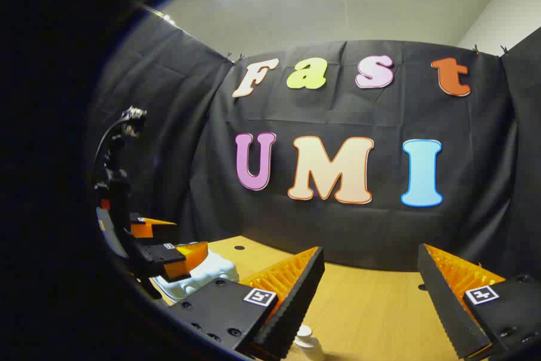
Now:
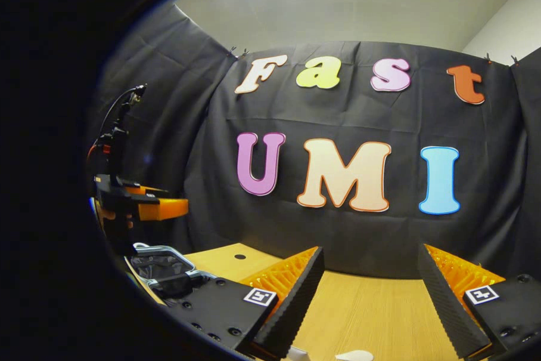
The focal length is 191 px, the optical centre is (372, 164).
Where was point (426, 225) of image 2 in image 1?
[409, 217]
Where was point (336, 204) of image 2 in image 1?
[323, 196]
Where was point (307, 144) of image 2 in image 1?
[296, 142]
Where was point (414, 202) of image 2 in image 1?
[396, 194]
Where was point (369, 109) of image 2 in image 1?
[354, 106]
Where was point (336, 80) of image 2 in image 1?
[323, 80]
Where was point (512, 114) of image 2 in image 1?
[500, 105]
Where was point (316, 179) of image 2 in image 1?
[304, 174]
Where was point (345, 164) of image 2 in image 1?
[330, 159]
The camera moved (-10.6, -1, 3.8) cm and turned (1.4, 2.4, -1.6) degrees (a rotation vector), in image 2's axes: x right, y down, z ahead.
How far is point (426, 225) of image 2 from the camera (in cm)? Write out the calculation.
In image 1: (409, 217)
Lens distortion: too large to triangulate
Estimated depth: about 72.3 cm
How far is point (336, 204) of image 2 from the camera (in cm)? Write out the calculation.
In image 1: (323, 196)
Lens distortion: too large to triangulate
Estimated depth: about 73.8 cm
